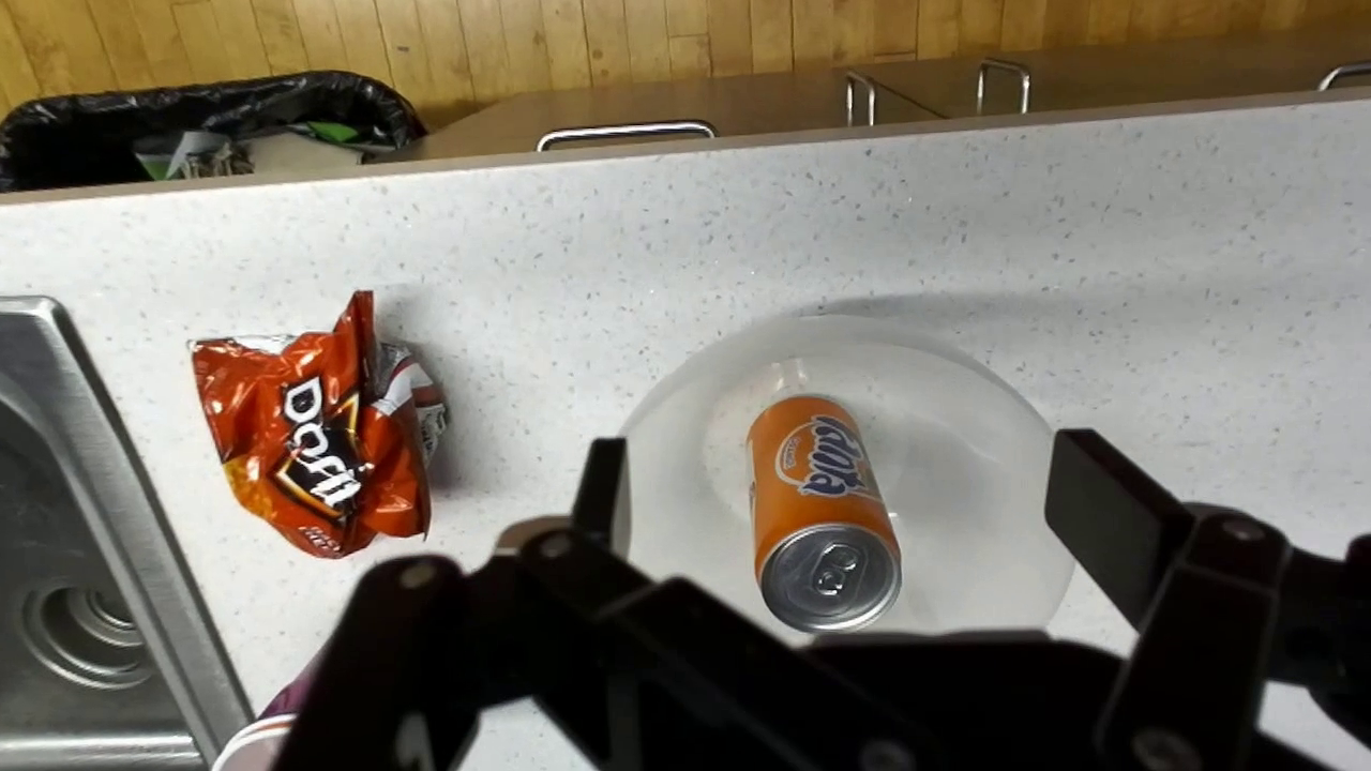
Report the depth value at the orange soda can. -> about 29 centimetres
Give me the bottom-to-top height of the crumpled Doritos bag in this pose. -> about 7 centimetres
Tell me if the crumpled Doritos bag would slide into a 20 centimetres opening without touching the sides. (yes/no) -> yes
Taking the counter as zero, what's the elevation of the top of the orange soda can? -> about 11 centimetres
